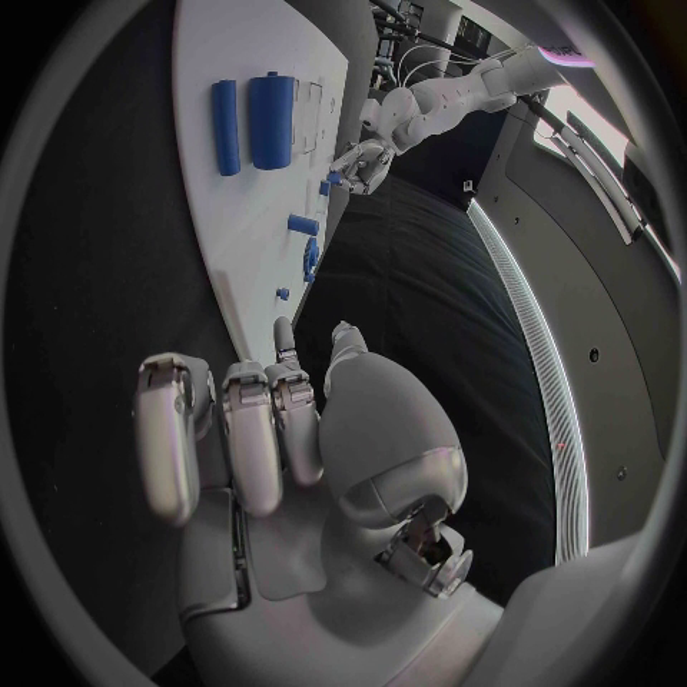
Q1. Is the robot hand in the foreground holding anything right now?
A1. No, the hand in the foreground doesn't appear to be holding anything.

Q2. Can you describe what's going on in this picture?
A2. A grey robot hand fills the foreground of a round, fisheye-style view. Beyond it is a white table with several blue objects on it, and another robotic arm and hand reaches in toward the table's edge. The surroundings are mostly dark, with a bright strip of light along the right side.

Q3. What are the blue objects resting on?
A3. on the white table

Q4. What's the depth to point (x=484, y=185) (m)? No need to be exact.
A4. 2.1 metres

